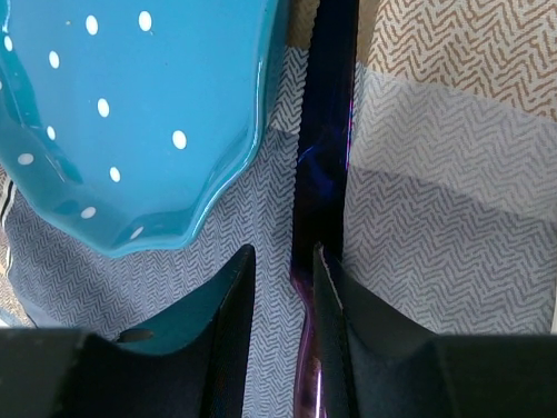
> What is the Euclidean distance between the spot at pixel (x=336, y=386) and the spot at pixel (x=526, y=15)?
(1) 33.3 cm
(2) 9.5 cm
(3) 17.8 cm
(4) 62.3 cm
2
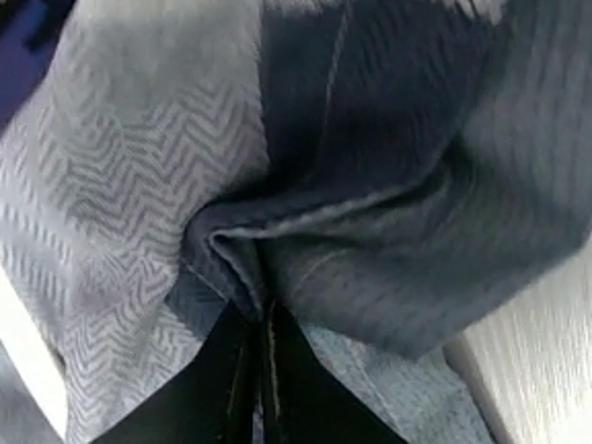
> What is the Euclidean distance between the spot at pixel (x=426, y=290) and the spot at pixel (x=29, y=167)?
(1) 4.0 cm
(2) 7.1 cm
2
